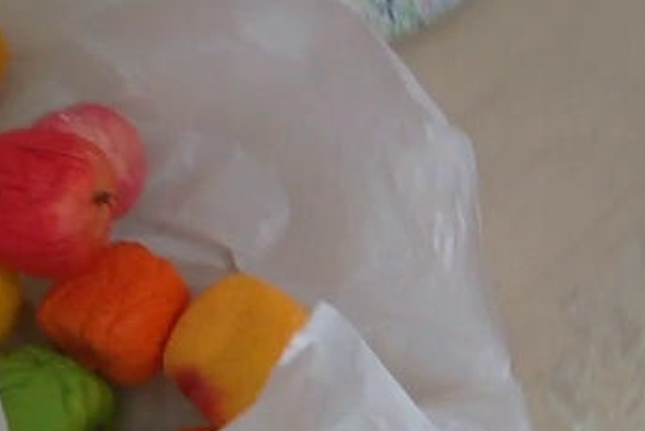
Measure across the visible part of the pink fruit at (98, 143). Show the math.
Actual span ≈ 5.0 cm
Endpoints: (68, 109), (140, 189)
Span in the image = √((140 − 68)² + (189 − 109)²) = 108 px
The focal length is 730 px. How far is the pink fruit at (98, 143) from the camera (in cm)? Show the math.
Distance from the camera = focal length × actual span / span in the image = 730 × 5.0 / 108 = 33.8 cm
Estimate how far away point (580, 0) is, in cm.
43.7
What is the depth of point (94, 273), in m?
0.309
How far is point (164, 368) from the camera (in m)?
0.310
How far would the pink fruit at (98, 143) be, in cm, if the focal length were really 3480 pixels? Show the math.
Distance from the camera = focal length × actual span / span in the image = 3480 × 5.0 / 108 = 161.1 cm
